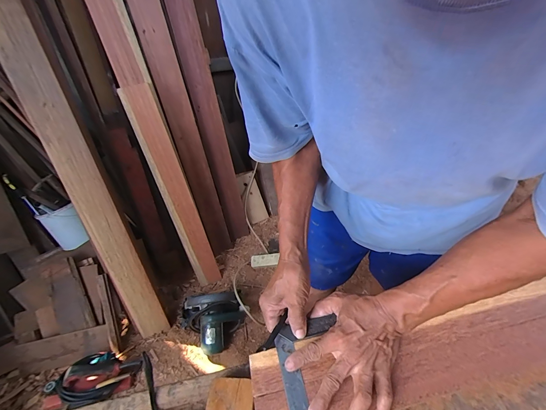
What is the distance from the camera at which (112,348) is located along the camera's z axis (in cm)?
101.1

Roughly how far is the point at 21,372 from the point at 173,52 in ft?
4.43

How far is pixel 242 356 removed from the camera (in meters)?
1.01

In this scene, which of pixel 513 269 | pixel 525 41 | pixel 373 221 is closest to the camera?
pixel 525 41

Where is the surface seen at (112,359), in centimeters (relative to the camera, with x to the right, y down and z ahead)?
(-54.4, 52.3, 89.2)

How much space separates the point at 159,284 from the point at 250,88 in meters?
1.18

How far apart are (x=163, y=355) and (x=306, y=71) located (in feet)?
3.65

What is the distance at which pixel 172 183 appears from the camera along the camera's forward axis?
1.05 metres

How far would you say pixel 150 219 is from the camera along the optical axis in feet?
4.11

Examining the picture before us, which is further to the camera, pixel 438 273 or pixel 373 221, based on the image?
pixel 373 221

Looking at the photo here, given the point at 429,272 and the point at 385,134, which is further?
the point at 429,272

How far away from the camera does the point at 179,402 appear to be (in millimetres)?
447

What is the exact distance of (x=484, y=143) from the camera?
9.14 inches

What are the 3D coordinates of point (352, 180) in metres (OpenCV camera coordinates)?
(0.110, -0.034, 0.363)

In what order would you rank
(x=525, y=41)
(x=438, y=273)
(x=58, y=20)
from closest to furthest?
(x=525, y=41) → (x=438, y=273) → (x=58, y=20)

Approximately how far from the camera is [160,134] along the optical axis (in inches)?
38.89

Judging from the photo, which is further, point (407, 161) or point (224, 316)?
point (224, 316)

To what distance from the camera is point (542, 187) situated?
27.6 cm

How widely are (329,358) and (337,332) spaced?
0.162 feet

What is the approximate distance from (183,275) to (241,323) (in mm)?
424

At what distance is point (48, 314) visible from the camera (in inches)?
41.19

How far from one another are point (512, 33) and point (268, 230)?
132.8 centimetres

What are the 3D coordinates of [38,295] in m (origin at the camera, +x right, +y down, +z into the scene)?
(-0.947, 0.365, 1.059)
